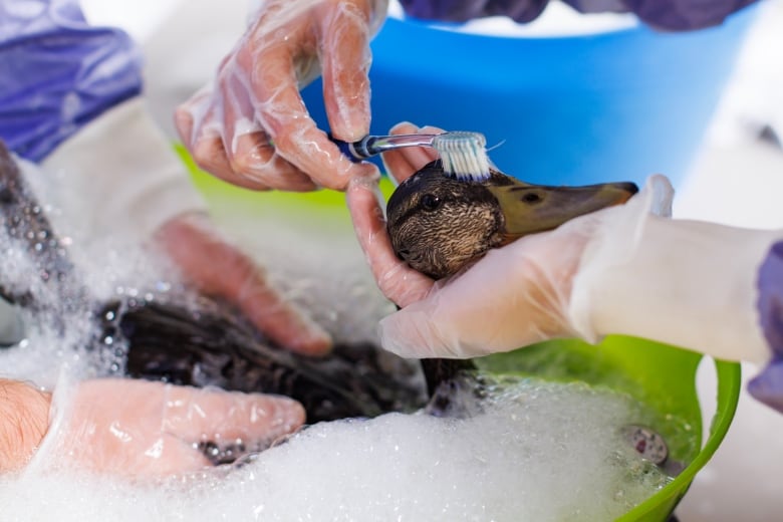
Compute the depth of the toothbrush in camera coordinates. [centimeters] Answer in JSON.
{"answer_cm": 55.9}

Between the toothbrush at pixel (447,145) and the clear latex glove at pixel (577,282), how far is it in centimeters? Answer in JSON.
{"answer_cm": 9.5}

